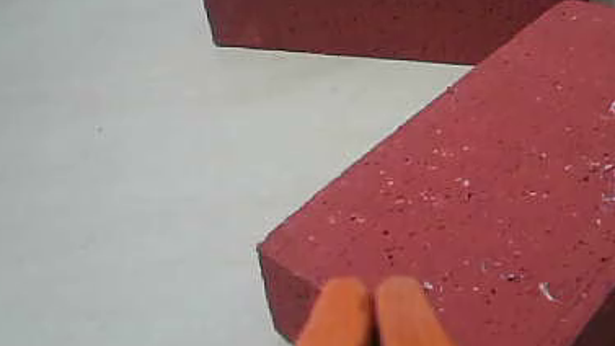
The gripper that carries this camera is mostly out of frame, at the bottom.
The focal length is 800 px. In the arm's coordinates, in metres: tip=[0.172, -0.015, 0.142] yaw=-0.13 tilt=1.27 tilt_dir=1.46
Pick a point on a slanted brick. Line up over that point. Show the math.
Slanted brick: at (547, 198)
Spot straight below the gripper: below the picture
Error right in the picture ≈ 0.061 m
Error up in the picture ≈ 0.153 m
Picture right, in the arm's axes = (cos(yaw), sin(yaw)) = (cos(-0.13), sin(-0.13)) = (0.992, -0.130)
Picture up, in the arm's axes = (-sin(yaw), cos(yaw)) = (0.130, 0.992)
Move = error right × picture right + error up × picture up = 0.061 × (0.992, -0.130) + 0.153 × (0.130, 0.992) = (0.080, 0.144) m
Target = tip + move = (0.172, -0.015) + (0.080, 0.144) = (0.252, 0.129) m
Distance to move = √(0.080² + 0.144²) = 0.165 m
Lined up before the move (within 0.02 m)? 0.165 ≥ 0.02, so no
